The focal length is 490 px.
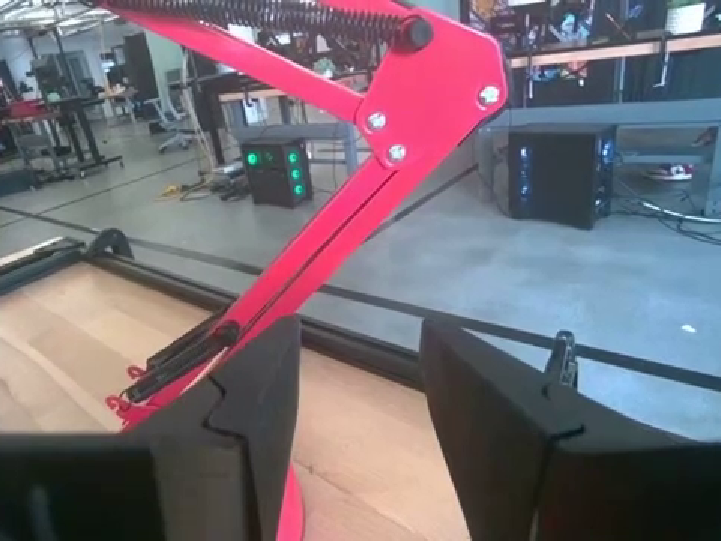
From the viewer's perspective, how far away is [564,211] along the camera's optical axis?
293.4 cm

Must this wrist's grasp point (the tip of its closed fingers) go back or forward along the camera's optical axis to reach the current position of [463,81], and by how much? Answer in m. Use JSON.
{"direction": "forward", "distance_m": 0.070}

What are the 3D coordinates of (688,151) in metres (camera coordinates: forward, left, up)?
(3.088, -1.959, 0.717)

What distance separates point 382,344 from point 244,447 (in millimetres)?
364

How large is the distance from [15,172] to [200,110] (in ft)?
6.48

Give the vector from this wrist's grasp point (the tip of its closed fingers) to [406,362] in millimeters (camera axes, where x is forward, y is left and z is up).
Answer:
(281, -35, -54)

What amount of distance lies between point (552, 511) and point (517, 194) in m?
3.26

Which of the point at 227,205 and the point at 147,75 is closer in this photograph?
the point at 227,205

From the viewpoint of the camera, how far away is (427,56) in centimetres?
17.6

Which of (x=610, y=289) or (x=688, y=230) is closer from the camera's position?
(x=610, y=289)

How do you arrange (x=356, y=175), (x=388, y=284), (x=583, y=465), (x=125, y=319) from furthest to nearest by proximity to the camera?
(x=388, y=284), (x=125, y=319), (x=356, y=175), (x=583, y=465)

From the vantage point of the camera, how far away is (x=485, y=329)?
2.09m

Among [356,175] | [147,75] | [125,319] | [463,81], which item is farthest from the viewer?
[147,75]

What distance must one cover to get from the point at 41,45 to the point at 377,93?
546.0 cm

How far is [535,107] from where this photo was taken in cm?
329.0

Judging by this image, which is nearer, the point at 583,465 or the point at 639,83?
the point at 583,465

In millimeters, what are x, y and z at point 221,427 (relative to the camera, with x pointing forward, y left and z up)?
(59, 17, -20)

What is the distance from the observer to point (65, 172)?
4.66 metres

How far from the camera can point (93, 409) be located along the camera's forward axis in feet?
1.33

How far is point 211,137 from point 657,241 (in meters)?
3.68

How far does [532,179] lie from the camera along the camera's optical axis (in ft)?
9.98

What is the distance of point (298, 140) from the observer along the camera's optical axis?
3.51 meters

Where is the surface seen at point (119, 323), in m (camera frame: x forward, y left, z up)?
(0.557, 0.288, -0.064)

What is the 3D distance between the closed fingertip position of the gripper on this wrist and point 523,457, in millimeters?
48

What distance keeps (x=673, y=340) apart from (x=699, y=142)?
1.81 metres

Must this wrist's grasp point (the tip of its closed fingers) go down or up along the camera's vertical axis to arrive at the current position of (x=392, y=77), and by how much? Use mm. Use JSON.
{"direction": "up", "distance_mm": 89}

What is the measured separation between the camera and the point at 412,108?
0.18m
